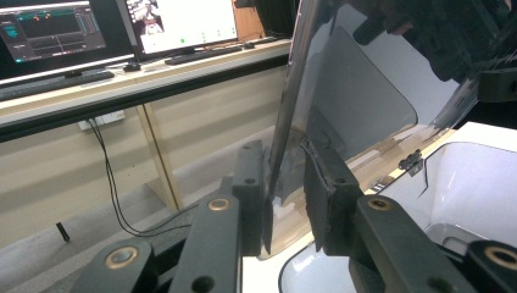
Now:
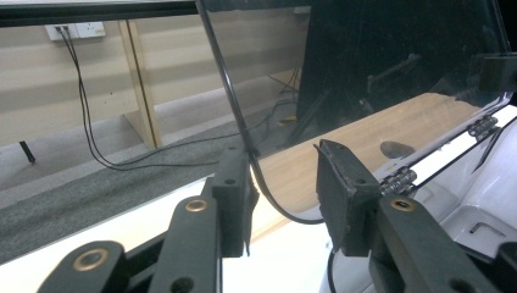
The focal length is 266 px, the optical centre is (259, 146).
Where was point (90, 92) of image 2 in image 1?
[115, 168]
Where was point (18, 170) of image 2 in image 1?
[55, 250]
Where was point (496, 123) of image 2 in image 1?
[421, 156]
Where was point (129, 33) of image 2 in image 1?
[145, 112]
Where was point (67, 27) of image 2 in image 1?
[94, 117]
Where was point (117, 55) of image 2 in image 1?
[136, 132]
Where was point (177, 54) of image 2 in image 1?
[188, 121]
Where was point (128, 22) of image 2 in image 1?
[143, 104]
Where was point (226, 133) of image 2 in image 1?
hidden
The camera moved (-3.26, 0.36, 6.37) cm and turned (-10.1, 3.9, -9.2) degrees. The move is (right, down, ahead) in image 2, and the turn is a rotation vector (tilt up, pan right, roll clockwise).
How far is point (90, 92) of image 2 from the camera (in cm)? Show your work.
Match in image 1: (115, 168)
Lens distortion: small
Without the rotation = (115, 168) rotated by (10.1, -3.9, 9.2) degrees = (91, 95)
Parallax in y = 95 - 92 = 3 px, too small to triangulate
Estimated depth ≈ 105.0 cm
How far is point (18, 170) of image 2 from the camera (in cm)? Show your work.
Match in image 1: (55, 250)
Lens distortion: small
Without the rotation = (55, 250) rotated by (10.1, -3.9, 9.2) degrees = (23, 168)
Parallax in x = 23 - 18 = 5 px, too small to triangulate
Estimated depth ≈ 122.7 cm
